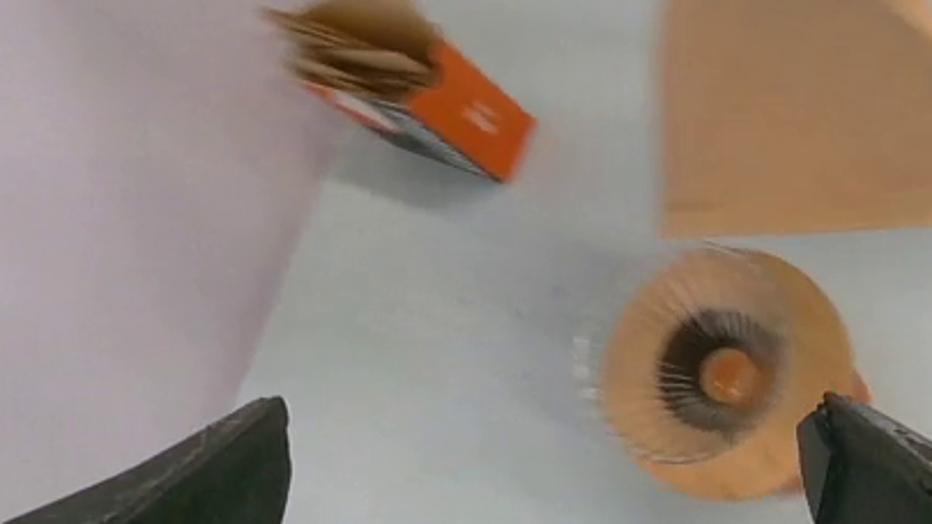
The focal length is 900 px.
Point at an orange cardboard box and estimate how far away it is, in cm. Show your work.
Position in the image: (373, 56)
Edge pixels: (323, 2), (496, 181)
Size in pixels = √((496 - 323)² + (181 - 2)²) = 249 px
Actual size ≈ 17.4 cm
Depth = focal length × actual size / size in pixels = 900 × 17.4 / 249 = 62.9 cm
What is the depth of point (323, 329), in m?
0.750
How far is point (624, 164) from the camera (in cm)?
64.4
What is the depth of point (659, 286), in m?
0.449
